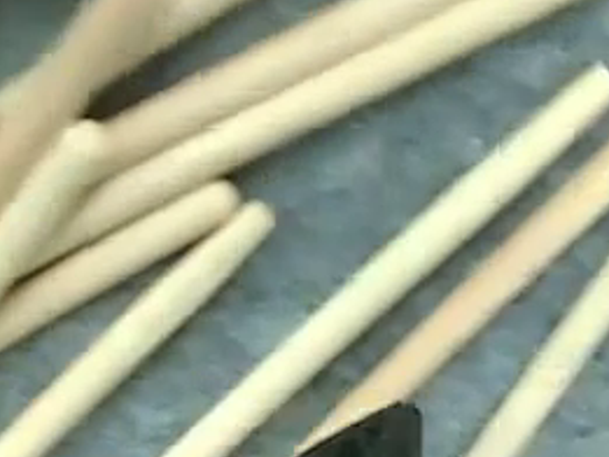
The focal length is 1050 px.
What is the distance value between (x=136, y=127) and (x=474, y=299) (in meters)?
0.04

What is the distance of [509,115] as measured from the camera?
12.1cm

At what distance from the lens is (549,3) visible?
112 millimetres

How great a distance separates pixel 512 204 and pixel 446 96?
1.5cm

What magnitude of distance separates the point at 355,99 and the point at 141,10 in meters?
0.03

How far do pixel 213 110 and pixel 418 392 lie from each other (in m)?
0.04

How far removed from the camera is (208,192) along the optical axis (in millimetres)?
126

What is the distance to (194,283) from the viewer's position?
5.17 inches

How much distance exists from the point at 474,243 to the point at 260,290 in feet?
0.09

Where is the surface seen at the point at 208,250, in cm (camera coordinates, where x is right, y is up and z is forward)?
(-1.1, -0.3, 12.9)

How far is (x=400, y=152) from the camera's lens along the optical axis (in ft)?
0.41

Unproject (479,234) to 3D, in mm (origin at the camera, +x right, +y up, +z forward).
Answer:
(21, -1, 127)

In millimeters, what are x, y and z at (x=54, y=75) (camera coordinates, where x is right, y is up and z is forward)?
(-27, 17, 123)

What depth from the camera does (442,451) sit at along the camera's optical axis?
13.7 cm

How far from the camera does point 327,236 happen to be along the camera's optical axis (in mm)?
131

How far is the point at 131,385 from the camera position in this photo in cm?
14.3

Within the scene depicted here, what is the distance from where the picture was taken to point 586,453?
0.13 metres
